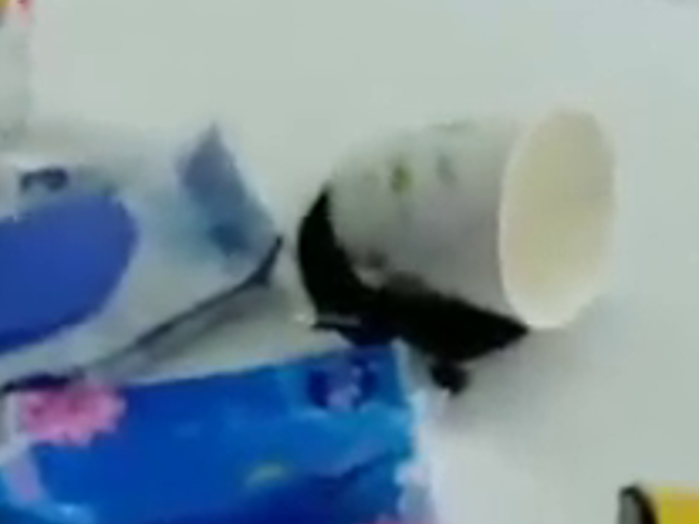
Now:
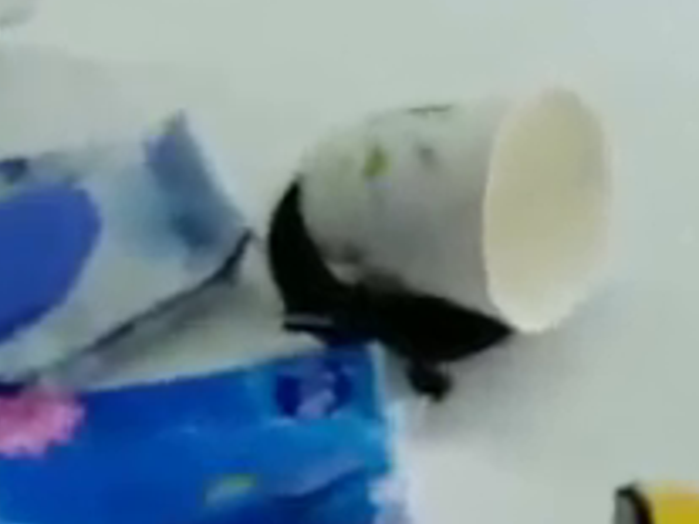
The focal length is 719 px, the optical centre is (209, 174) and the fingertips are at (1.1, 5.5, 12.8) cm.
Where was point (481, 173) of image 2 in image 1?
[497, 187]
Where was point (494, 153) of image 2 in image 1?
[509, 169]
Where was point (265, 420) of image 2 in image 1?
[296, 412]
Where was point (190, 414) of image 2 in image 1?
[225, 406]
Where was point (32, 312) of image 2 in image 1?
[75, 313]
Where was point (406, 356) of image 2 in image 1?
[429, 353]
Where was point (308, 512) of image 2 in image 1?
[338, 494]
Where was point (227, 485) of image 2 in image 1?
[263, 470]
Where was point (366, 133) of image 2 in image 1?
[389, 149]
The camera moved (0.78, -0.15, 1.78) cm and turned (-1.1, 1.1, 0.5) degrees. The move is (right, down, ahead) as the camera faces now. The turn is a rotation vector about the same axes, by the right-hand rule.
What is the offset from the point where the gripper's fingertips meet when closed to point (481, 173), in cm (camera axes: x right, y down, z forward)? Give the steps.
Same point in image 1: (497, 187)
Lens distortion: too large to triangulate
Depth by eye ≈ 16.9 cm
Right of the camera ≈ 6.7 cm
Down from the camera ≈ 0.0 cm
From the fingertips = (right, down, depth) - fingertips = (6.7, 0.0, 16.9) - (1.1, 5.5, 12.8) = (5.6, -5.5, 4.1) cm
Between the fingers? no
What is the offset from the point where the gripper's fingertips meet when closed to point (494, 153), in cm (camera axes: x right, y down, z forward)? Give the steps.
Same point in image 1: (509, 169)
Lens distortion: too large to triangulate
Depth by eye ≈ 16.8 cm
Right of the camera ≈ 7.1 cm
Down from the camera ≈ -0.5 cm
From the fingertips = (right, down, depth) - fingertips = (7.1, -0.5, 16.8) - (1.1, 5.5, 12.8) = (6.0, -6.0, 4.0) cm
Between the fingers? no
